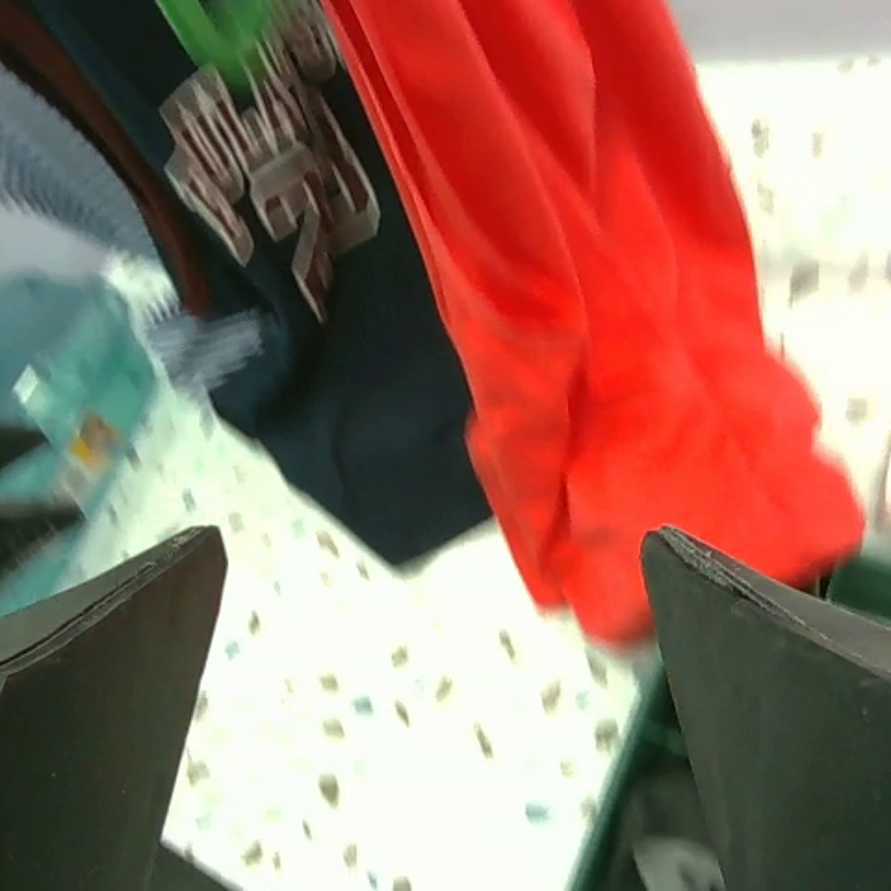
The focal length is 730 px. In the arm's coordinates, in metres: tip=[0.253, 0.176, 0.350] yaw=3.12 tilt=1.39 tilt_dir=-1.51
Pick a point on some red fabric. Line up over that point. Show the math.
Red fabric: at (542, 125)
Spot straight below the gripper: (636, 722)
Gap right in the picture ≈ 0.014 m, after correcting for the viewing angle (in raw pixels, the point is left of the landing spot)
Gap up in the picture ≈ 0.242 m
Picture right, in the arm's axes = (cos(yaw), sin(yaw)) = (cos(3.12), sin(3.12)) = (-1.000, 0.022)
Picture up, in the arm's axes = (-sin(yaw), cos(yaw)) = (-0.022, -1.000)
Move = gap right · picture right + gap up · picture up = 0.014 · (-1.000, 0.022) + 0.242 · (-0.022, -1.000) = (-0.019, -0.242) m
Target = tip + move = (0.253, 0.176) + (-0.019, -0.242) = (0.234, -0.066) m
Length of the move = √((-0.019)² + (-0.242)²) = 0.243 m
Lined up already (within 0.02 m)? 0.243 ≥ 0.02, so no
